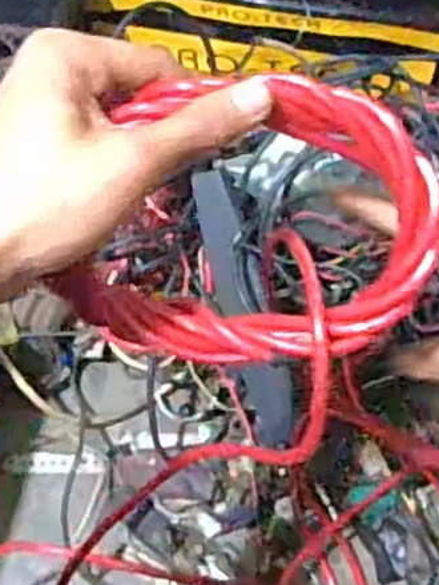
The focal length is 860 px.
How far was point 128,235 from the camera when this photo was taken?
2.660 ft

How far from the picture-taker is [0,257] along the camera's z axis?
29.3 centimetres

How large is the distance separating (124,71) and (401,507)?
0.557 meters

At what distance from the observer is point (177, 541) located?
76.4 cm

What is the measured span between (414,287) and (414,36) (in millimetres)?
567

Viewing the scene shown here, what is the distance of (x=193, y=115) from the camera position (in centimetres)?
30.7

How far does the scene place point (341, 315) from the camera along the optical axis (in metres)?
0.362

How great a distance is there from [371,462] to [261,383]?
0.386 ft

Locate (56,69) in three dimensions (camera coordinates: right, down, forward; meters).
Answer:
(-0.058, -0.080, 0.301)

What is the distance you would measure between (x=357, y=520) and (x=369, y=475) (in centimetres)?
3.8

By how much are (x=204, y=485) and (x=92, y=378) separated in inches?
5.71

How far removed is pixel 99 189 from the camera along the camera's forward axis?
0.975 feet

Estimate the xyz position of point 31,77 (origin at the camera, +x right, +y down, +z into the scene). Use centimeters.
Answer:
(-6.7, -7.6, 30.0)

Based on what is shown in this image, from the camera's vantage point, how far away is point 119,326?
373 mm

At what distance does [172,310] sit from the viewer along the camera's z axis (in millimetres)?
379

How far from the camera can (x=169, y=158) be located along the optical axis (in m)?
0.308

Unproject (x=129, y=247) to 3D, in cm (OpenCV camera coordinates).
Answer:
(-8.3, -4.4, 80.9)

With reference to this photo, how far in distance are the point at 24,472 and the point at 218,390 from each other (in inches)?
7.32
